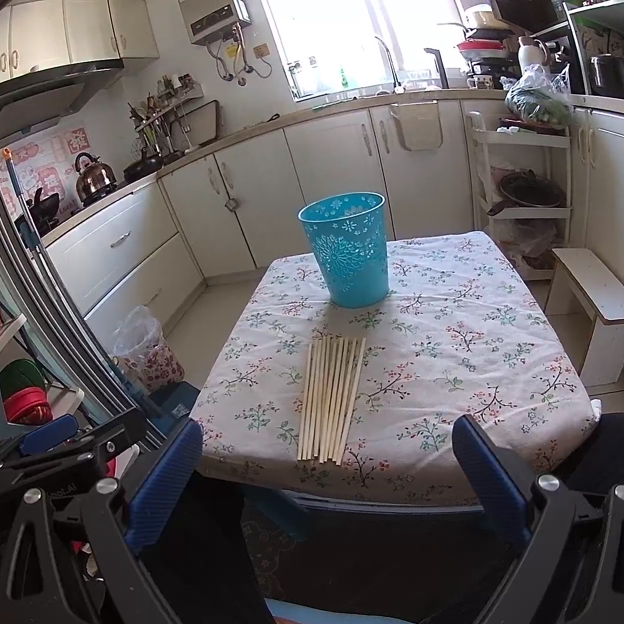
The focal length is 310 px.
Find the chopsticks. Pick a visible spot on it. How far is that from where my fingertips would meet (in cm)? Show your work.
Where the fingertips would meet: pixel (330, 419), depth ≈ 12.9 cm
Chopsticks: pixel (331, 397), depth ≈ 36.3 cm
Ahead = object depth − fingertip depth = 36.3 − 12.9 = 23.4 cm
Right of the fingertips ≈ 0.4 cm
Down from the fingertips ≈ 3.9 cm
Straight-line distance = √(ahead² + right² + down²) = √(23.4² + 0.4² + 3.9²) = 23.7 cm
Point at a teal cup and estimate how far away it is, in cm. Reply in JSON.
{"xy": [346, 248], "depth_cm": 42.1}
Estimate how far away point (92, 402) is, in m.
0.556
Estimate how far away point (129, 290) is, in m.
1.186
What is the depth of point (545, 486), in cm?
6.3
